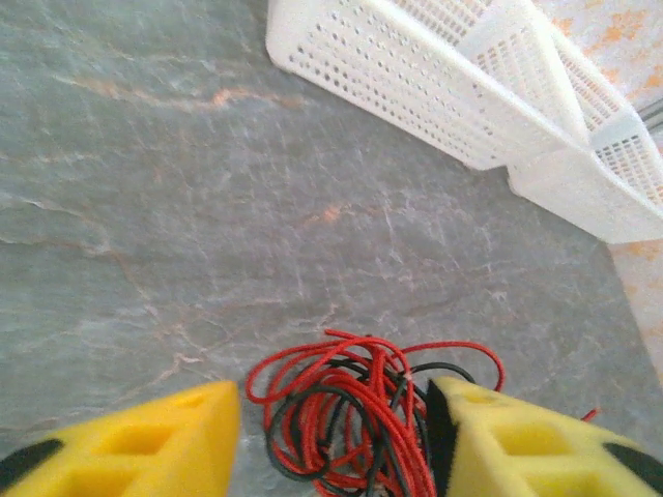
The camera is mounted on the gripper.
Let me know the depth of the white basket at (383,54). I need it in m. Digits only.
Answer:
0.296
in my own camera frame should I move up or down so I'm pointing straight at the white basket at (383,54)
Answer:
up
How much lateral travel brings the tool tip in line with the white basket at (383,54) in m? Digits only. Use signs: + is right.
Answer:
+0.037
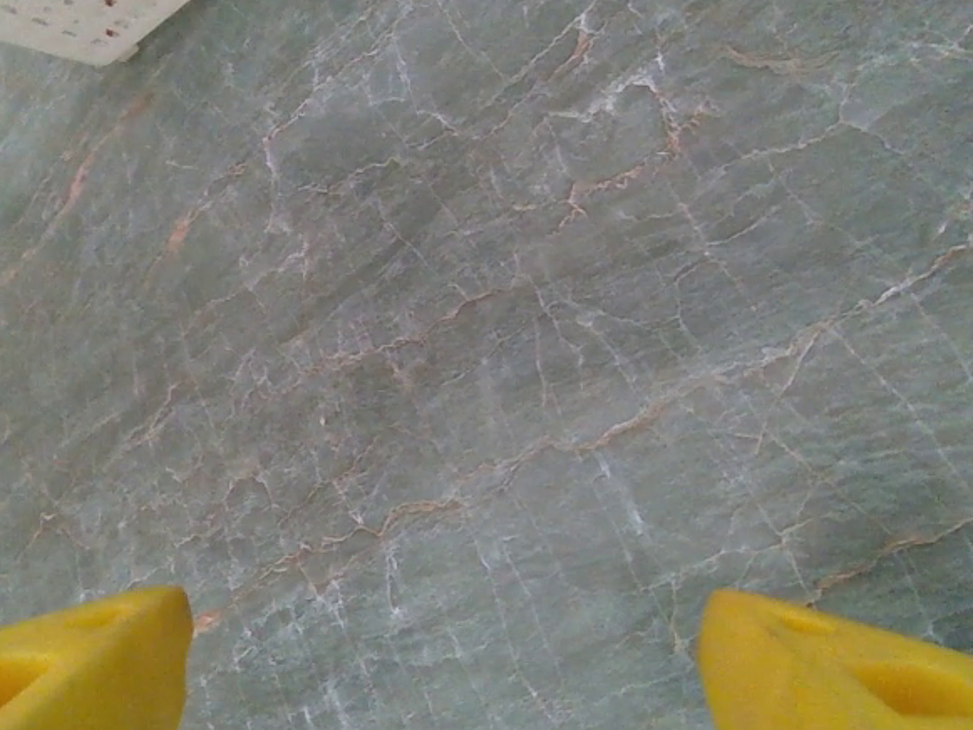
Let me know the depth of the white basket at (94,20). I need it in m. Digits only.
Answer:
0.315
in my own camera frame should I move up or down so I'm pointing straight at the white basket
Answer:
up
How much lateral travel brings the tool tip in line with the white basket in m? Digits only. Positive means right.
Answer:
-0.171
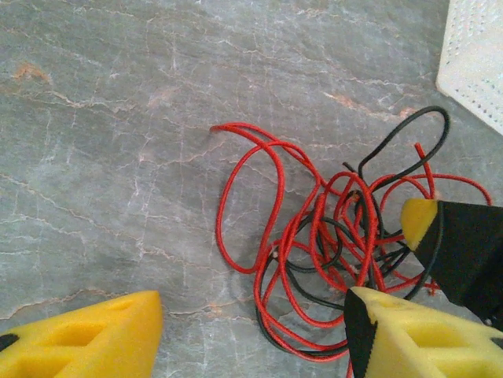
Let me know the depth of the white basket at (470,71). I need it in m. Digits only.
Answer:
0.299
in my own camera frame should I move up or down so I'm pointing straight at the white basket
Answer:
up
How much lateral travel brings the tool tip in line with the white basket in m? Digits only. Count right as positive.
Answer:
+0.212
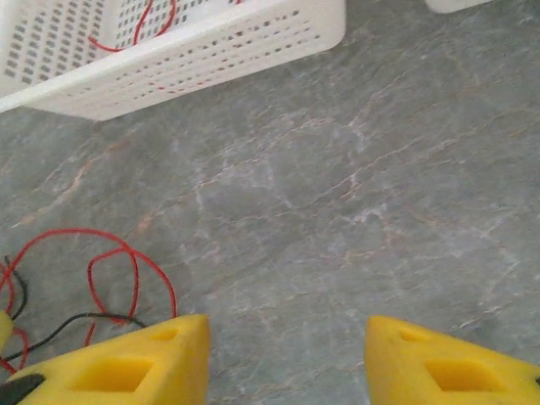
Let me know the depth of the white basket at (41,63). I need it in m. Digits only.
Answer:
0.389
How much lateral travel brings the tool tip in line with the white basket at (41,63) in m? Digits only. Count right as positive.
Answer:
-0.242
